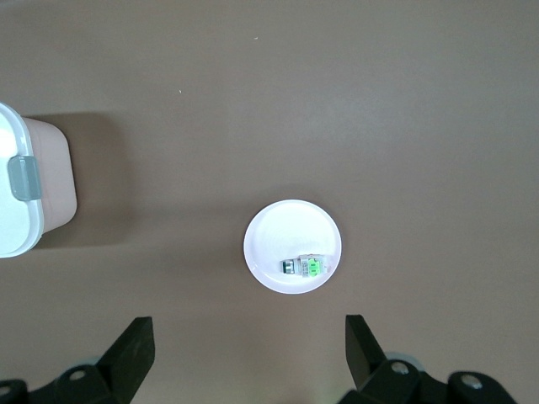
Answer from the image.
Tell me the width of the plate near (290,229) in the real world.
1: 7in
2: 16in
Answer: 1: 7in
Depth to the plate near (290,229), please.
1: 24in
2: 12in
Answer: 1: 24in
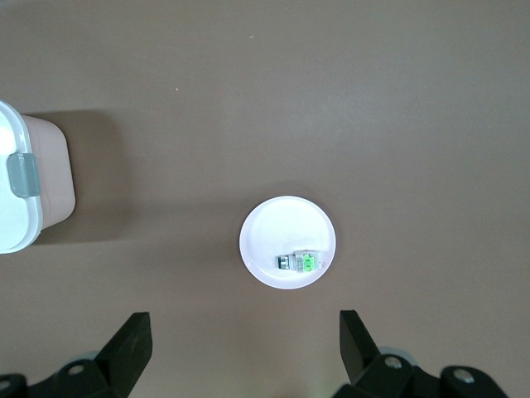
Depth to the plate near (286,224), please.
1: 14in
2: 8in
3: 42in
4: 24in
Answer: 4: 24in
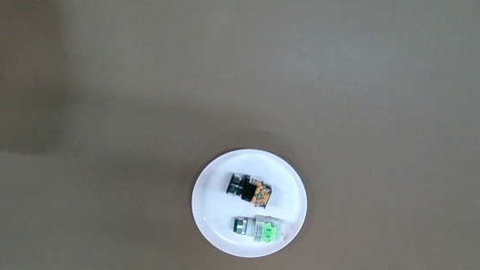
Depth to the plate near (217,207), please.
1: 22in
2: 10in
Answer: 1: 22in
